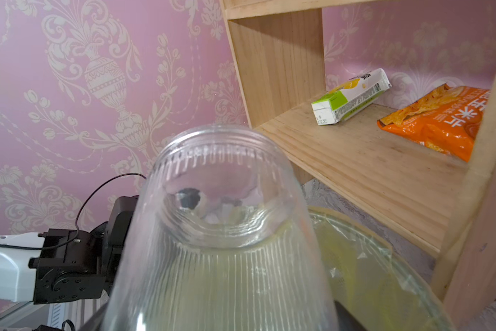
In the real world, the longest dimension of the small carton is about 14.9 cm.
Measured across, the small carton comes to 5.5 cm.
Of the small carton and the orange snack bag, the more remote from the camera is the small carton.
